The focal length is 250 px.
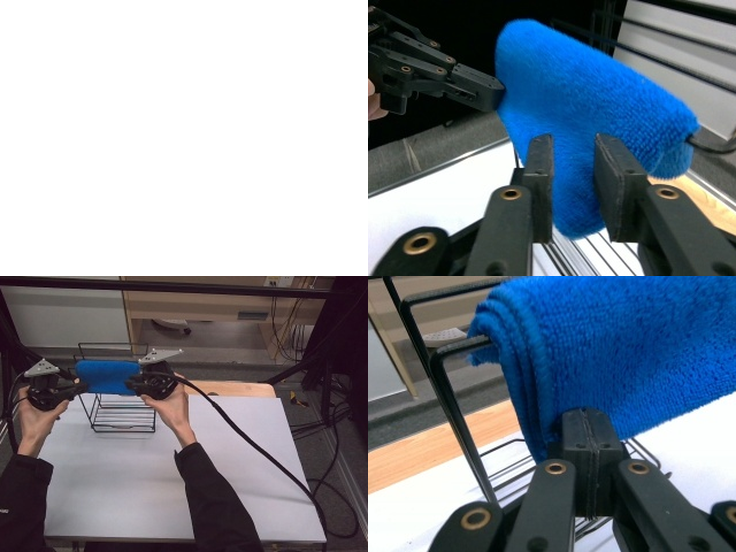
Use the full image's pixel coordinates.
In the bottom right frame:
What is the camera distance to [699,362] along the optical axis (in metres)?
0.123

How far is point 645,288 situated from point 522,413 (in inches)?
2.56

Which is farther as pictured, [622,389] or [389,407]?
[389,407]

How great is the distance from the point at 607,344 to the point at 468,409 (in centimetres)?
128.3

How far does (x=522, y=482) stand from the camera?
333 millimetres

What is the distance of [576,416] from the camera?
0.282 feet

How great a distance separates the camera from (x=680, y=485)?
13.04 inches

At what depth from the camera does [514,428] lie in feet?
1.377

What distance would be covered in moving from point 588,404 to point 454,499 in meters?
0.283

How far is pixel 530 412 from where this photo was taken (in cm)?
8.2

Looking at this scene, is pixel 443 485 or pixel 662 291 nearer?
pixel 662 291

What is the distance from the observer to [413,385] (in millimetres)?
1314

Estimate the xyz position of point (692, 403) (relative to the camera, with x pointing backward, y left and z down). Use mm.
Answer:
(-123, -71, -5)

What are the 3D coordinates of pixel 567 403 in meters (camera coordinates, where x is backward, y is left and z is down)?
(-0.086, -0.005, -0.004)

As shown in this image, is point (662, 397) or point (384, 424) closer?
point (662, 397)

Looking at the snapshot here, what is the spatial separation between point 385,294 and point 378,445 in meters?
0.653

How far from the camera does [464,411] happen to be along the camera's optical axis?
4.207ft
